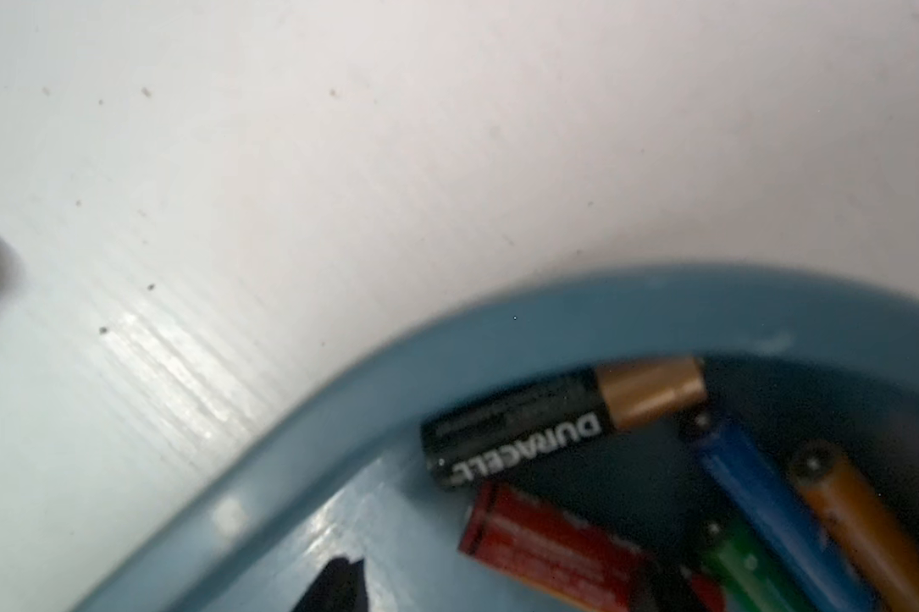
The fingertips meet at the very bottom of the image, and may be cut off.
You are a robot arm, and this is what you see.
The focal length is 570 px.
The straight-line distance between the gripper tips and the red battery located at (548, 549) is 14 mm.
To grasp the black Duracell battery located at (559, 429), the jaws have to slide right.
